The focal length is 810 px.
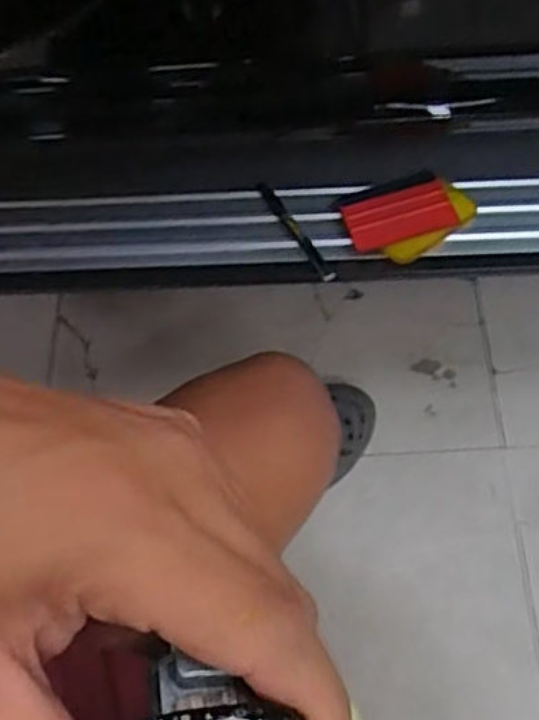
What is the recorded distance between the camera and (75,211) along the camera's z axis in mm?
800

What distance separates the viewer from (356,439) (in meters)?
0.962

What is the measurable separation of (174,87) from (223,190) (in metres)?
0.134

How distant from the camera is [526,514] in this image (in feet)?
3.105

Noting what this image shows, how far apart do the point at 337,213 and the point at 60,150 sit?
0.248m

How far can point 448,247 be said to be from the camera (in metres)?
0.725

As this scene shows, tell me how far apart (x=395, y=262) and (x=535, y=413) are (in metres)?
0.389

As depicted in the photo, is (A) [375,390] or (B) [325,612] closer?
(B) [325,612]

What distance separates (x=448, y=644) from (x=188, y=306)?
0.542 metres

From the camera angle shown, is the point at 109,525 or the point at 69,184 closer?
the point at 109,525

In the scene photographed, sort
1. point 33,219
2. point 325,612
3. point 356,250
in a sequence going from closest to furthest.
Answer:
point 356,250, point 33,219, point 325,612

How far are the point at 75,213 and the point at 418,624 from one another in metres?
0.571

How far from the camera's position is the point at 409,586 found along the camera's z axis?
91.6cm

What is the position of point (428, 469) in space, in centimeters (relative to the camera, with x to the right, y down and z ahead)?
(19.6, 13.4, 98.5)

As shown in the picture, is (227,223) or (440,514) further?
(440,514)

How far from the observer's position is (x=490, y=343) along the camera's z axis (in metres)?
1.053

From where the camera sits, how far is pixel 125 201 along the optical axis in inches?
31.08

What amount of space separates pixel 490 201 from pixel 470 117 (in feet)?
0.292

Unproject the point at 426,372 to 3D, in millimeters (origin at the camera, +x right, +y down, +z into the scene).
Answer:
(205, 17, 1044)

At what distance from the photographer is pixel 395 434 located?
1.011 metres

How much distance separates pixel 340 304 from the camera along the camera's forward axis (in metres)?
1.094

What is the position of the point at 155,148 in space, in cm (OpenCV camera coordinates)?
(-9.6, -17.8, 69.7)

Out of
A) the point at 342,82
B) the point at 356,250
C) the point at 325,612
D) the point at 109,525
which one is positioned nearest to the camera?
the point at 109,525
